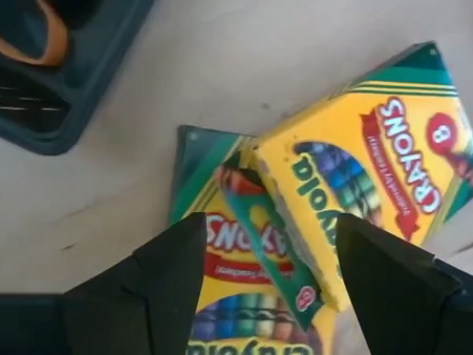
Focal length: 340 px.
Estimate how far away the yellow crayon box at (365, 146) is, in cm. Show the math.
Actual size ~ 7.1 cm
Endpoints: (335, 94), (421, 242)
Size in the image = sqrt((421 - 335)**2 + (242 - 94)**2) = 171 px
Depth = focal length * actual size / size in the image = 340 * 7.1 / 171 = 14.1 cm
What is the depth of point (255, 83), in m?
0.143
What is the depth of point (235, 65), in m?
0.141
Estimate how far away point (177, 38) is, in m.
0.137
